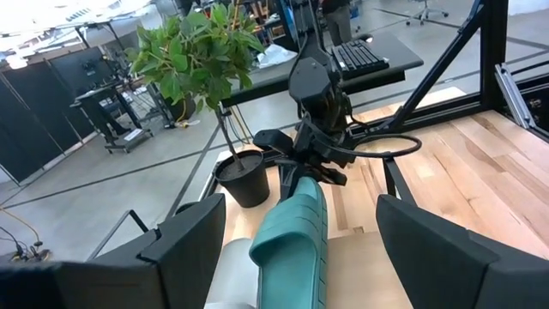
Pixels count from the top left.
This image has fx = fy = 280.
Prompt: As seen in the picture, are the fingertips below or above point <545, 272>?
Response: above

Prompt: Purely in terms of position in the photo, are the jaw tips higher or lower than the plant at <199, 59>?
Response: lower

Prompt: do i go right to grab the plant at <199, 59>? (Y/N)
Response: N

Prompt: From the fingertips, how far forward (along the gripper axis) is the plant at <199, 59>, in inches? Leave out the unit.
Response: 15.9

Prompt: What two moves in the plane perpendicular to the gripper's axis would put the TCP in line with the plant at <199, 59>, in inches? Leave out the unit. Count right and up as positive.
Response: -5.7, 2.0

